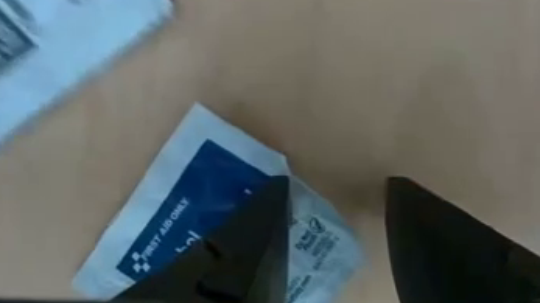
Estimate the camera's range to the packet seen at (212, 168).
3.9 inches

Before grasping the packet seen at (212, 168), what lateral and vertical alignment move is needed?
0.9 inches left / 0.5 inches up

